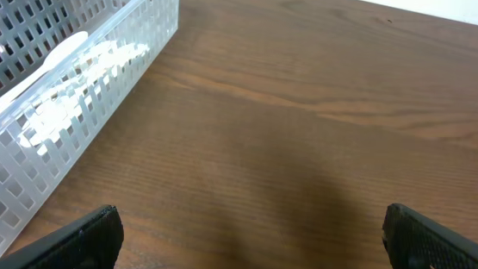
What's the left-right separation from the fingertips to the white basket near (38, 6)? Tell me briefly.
Just about 0.228 m left.
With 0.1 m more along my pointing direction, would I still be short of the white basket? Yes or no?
Yes.
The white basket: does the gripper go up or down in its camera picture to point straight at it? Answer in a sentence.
Shift up, then it points at the white basket.
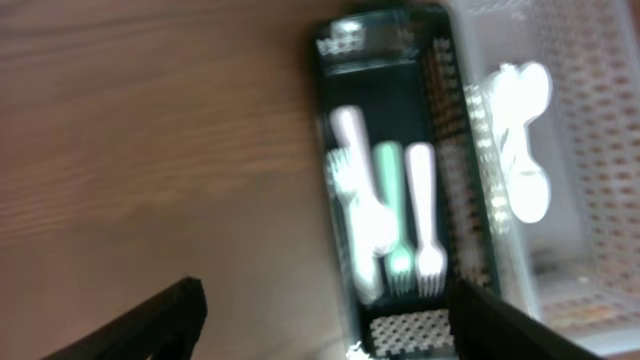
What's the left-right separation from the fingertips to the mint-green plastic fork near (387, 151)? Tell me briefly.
Just about 0.070 m right.
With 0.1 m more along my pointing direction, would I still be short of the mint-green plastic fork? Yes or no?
Yes.
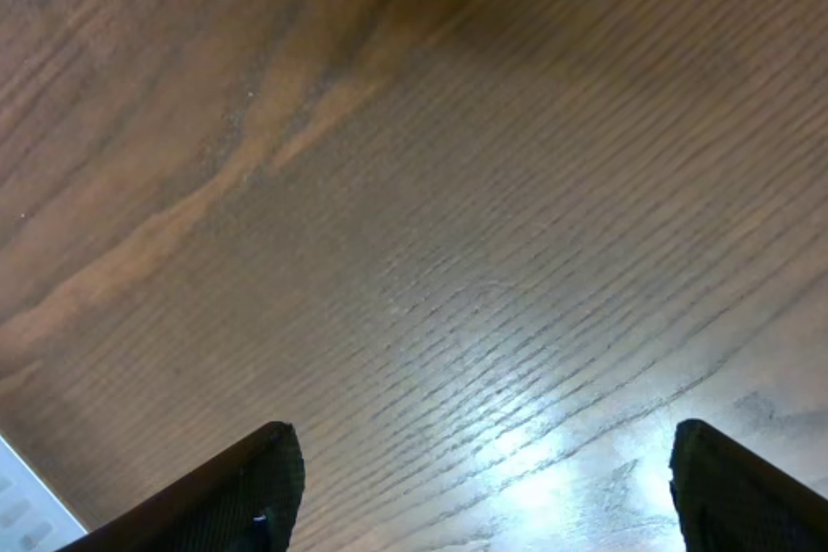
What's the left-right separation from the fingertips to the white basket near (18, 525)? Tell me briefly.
Just about 0.218 m left.
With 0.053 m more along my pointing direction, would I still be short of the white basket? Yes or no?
Yes.
